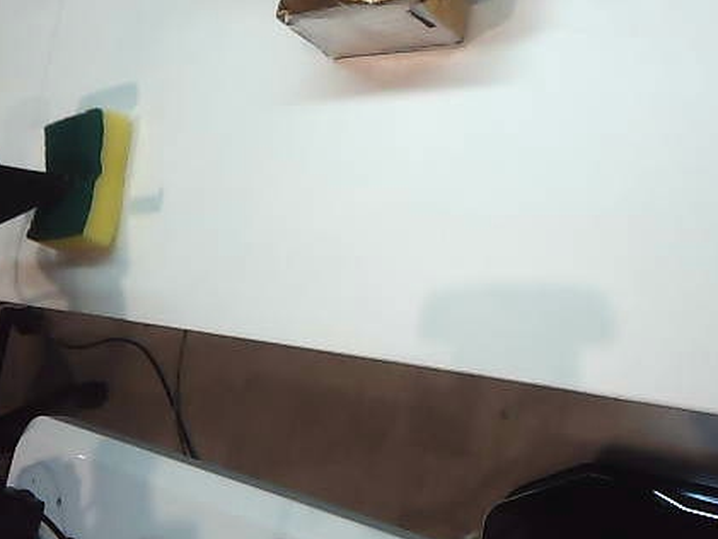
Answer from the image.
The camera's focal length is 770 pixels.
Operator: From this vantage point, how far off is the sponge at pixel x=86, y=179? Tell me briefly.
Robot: Roughly 59 cm from the viewpoint.
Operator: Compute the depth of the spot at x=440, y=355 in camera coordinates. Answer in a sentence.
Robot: I'd say 40 cm.
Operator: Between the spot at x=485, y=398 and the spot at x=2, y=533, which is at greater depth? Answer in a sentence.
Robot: It's the spot at x=485, y=398.
